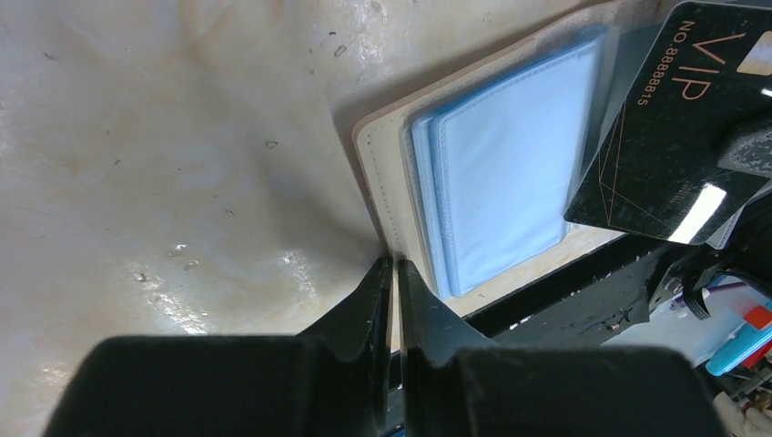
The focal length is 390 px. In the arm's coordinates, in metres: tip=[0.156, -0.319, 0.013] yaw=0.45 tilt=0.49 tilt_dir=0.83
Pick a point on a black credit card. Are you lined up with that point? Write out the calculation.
Black credit card: at (657, 191)
Spot straight below the gripper: (389, 265)
Gap right in the picture ≈ 0.091 m
Gap up in the picture ≈ 0.028 m
Picture right, in the arm's axes = (cos(yaw), sin(yaw)) = (cos(0.45), sin(0.45)) = (0.900, 0.435)
Picture up, in the arm's axes = (-sin(yaw), cos(yaw)) = (-0.435, 0.900)
Move = gap right · picture right + gap up · picture up = 0.091 · (0.900, 0.435) + 0.028 · (-0.435, 0.900) = (0.070, 0.065) m
New position = tip + move = (0.156, -0.319) + (0.070, 0.065) = (0.226, -0.254) m
Length of the move = √(0.070² + 0.065²) = 0.096 m
Lined up (within 0.02 m)? 0.096 ≥ 0.02, so no
